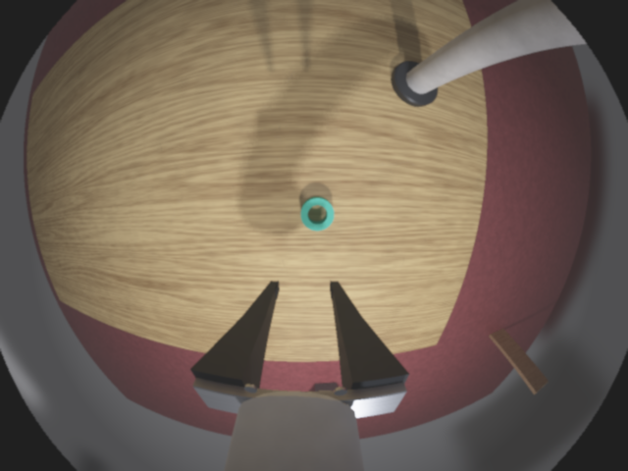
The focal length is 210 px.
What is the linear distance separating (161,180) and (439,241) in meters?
0.574

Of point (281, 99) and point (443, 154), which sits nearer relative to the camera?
point (281, 99)

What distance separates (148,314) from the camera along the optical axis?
1.402 feet

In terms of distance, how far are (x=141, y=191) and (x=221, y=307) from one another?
0.309m

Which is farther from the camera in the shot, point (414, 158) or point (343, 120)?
point (414, 158)

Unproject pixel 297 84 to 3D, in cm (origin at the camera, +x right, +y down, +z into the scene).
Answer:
(-2.7, -24.7, 27.8)

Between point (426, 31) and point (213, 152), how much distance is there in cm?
49.1

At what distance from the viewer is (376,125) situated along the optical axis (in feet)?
0.997

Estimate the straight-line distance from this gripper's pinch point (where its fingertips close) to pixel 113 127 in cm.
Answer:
53.8

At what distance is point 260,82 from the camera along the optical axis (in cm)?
27.3

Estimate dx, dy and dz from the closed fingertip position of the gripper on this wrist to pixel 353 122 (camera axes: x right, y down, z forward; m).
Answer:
(0.074, -0.229, 0.127)

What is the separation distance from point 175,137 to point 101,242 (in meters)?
0.384

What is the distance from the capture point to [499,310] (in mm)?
1511

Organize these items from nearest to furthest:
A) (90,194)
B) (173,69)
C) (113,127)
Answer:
(173,69)
(113,127)
(90,194)

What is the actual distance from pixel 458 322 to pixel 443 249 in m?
1.715

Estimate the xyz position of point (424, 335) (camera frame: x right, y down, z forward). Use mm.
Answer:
(306, 276, 473)

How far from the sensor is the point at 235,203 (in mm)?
341

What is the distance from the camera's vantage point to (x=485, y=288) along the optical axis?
137.5cm

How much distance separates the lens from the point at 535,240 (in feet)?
4.106

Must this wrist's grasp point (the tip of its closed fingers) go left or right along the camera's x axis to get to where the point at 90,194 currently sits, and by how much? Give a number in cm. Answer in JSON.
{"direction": "left", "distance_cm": 57.6}

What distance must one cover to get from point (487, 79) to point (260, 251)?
1815 mm

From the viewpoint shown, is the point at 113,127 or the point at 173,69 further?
the point at 113,127

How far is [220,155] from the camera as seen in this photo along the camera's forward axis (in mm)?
312

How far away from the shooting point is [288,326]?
0.435m

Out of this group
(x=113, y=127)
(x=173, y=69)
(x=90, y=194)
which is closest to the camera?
(x=173, y=69)

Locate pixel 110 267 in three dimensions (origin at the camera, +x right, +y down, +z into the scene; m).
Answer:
(-0.570, 0.089, 0.376)
